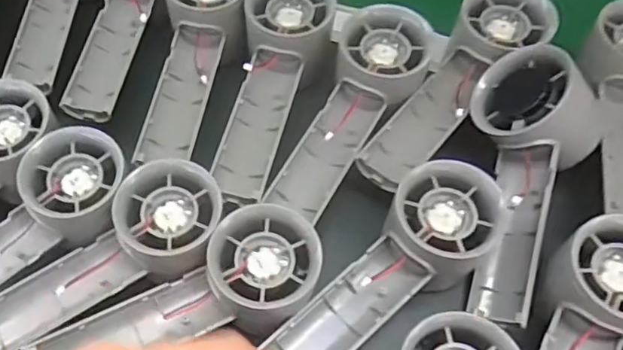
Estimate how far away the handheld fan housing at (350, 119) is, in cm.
34.3
